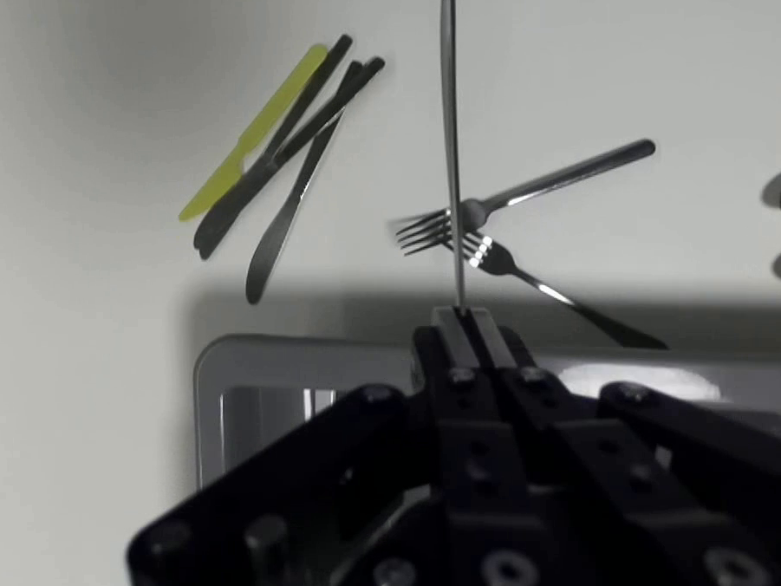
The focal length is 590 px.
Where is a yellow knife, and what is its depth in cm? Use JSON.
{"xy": [231, 168], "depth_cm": 48.7}
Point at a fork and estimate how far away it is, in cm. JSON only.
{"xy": [488, 257], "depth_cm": 46.6}
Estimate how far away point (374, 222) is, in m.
0.479
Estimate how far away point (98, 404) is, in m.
0.525
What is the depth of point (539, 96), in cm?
45.3
